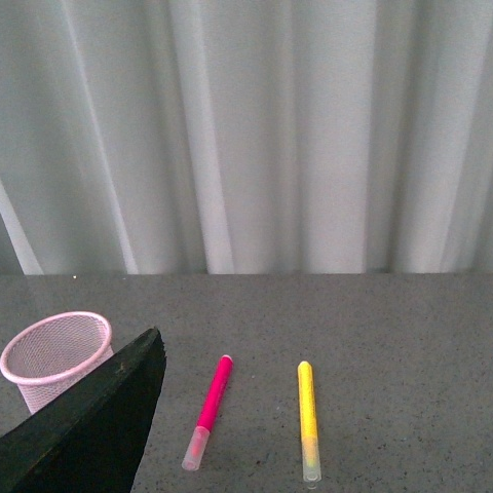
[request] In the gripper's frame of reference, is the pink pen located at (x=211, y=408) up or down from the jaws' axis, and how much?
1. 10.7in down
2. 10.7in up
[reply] 1
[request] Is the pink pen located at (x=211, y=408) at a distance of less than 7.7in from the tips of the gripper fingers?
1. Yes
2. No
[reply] 2
